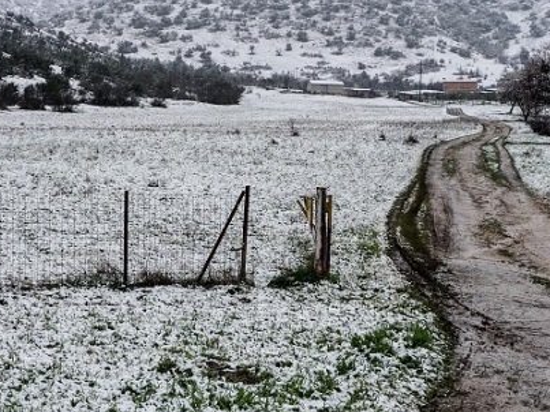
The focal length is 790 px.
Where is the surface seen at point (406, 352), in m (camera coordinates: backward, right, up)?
(-10.79, 1.79, -2.02)

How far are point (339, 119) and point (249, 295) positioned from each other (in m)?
55.2

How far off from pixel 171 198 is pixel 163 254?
22.4 feet

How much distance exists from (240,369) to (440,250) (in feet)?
33.8

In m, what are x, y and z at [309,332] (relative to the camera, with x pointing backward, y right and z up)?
(-11.41, 0.49, -1.84)

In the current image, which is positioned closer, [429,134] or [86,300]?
[86,300]

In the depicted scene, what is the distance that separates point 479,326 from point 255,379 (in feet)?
15.9

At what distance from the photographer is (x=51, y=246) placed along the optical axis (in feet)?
53.2

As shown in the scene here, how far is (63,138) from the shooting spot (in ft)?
121

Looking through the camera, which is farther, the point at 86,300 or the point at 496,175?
the point at 496,175

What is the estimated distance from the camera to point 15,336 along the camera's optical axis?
1030 centimetres

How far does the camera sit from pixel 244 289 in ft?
45.4

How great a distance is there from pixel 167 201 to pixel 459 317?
11.5 meters

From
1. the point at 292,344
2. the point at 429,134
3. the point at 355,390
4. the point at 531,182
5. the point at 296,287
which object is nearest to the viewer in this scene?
the point at 355,390

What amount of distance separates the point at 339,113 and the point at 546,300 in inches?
2500

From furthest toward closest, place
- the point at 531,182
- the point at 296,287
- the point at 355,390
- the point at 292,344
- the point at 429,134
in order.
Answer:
the point at 429,134
the point at 531,182
the point at 296,287
the point at 292,344
the point at 355,390

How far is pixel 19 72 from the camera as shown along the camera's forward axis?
220 ft

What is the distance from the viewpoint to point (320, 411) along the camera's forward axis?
8.53 metres

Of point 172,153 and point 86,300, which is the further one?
point 172,153

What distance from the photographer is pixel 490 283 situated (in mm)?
15773

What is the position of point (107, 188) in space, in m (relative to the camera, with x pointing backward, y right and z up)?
(-23.36, -4.98, 0.48)

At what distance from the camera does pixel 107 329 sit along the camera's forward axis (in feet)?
35.8

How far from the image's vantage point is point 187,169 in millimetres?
29412
